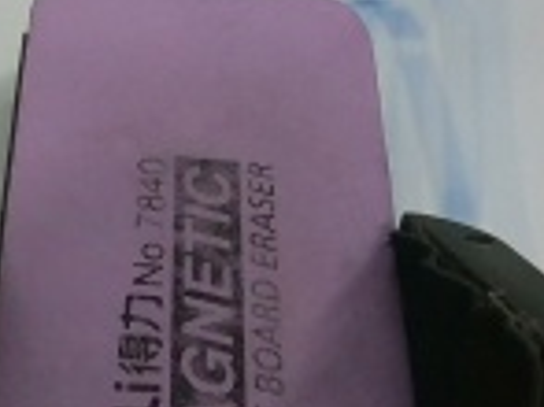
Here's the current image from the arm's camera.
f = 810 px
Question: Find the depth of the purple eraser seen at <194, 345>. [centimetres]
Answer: I'd estimate 8.3 centimetres.

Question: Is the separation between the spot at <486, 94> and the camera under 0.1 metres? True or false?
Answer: false

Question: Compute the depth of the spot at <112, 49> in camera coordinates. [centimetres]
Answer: The depth is 10.0 centimetres.

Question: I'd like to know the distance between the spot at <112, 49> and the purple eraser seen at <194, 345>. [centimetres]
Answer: Roughly 4.0 centimetres.

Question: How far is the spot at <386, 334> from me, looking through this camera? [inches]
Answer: Its depth is about 3.5 inches.

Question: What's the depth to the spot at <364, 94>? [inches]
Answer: About 4.1 inches.

